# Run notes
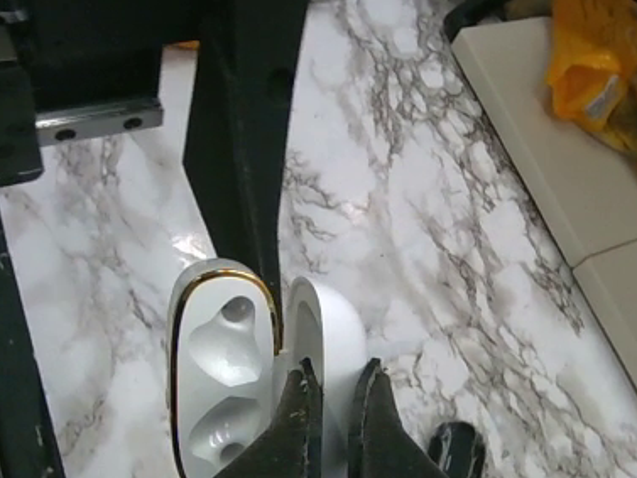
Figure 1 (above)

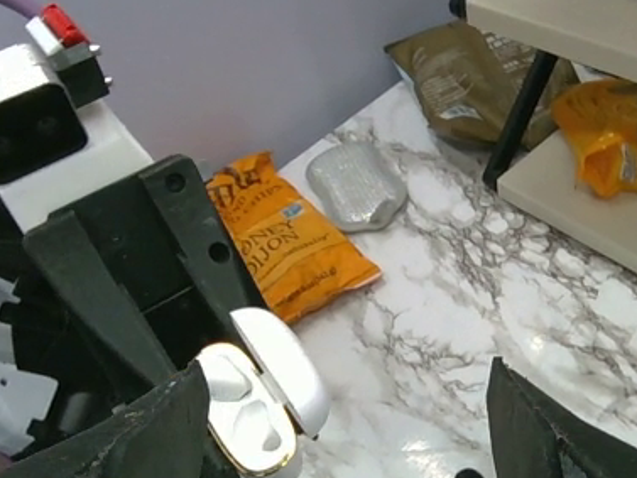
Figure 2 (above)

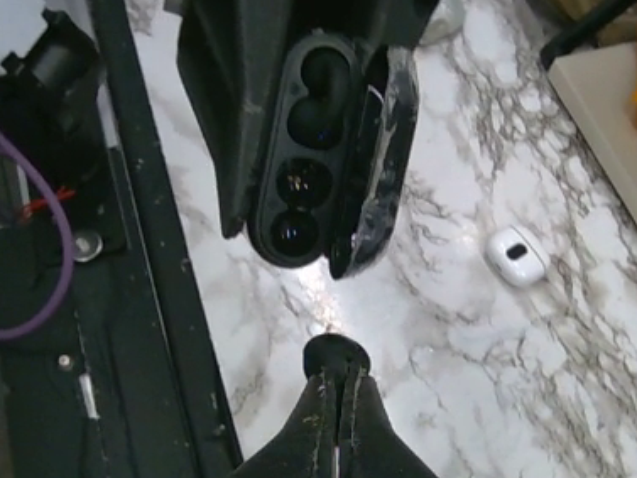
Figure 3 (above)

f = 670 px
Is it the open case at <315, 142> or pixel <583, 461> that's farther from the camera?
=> Pixel <583, 461>
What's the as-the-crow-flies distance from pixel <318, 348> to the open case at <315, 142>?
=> ~67 mm
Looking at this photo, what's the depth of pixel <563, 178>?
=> ~619 mm
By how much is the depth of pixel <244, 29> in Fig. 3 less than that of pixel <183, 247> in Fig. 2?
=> 71 mm
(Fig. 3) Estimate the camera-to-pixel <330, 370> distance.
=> ~141 mm
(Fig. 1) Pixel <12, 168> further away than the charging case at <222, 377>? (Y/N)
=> Y
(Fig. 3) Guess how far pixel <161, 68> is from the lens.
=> ~673 mm
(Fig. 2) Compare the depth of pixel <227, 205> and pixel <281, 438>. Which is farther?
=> Pixel <227, 205>
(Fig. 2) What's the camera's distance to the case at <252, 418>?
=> ~218 mm
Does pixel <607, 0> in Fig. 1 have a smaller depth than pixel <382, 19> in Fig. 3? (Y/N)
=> N
